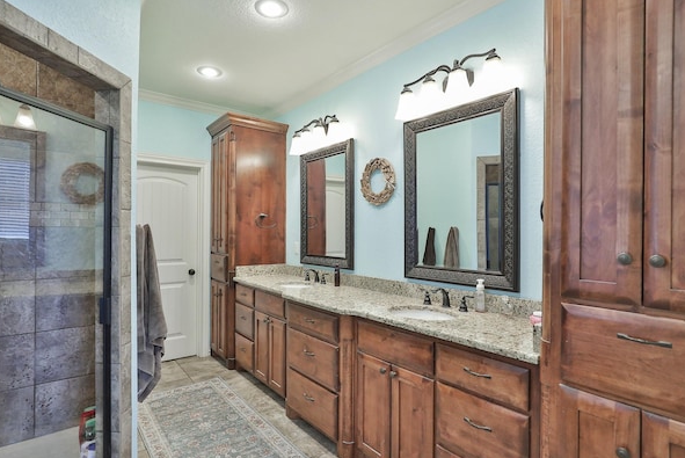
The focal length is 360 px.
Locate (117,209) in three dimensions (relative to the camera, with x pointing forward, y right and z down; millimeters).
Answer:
(1746, -1095, -96)

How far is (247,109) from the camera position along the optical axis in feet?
13.6

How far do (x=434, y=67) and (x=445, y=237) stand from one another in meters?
1.14

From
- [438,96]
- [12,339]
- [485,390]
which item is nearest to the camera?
[485,390]

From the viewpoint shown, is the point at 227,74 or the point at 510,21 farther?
the point at 227,74

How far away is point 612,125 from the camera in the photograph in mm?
1138

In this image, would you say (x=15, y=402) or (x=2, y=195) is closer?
(x=2, y=195)

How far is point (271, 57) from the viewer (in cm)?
291

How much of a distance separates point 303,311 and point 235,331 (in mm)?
1422

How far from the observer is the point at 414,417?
1.79 meters

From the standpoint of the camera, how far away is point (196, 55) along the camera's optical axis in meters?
2.85

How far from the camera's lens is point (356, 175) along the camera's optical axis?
3.03 m

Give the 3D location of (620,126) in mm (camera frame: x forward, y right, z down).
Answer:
(1122, 856, -314)

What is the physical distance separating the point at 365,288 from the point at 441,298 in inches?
28.5

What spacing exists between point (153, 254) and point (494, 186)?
79.7 inches

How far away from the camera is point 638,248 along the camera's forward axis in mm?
1094

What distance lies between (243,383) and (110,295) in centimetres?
192

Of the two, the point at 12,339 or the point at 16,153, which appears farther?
the point at 12,339

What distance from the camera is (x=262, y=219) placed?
3.81 metres

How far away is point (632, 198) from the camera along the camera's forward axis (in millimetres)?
1103

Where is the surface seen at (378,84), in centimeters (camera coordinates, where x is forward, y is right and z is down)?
(285, 28, -114)

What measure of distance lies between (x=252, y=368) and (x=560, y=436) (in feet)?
8.62

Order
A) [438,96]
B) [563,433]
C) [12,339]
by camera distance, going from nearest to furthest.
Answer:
[563,433]
[12,339]
[438,96]
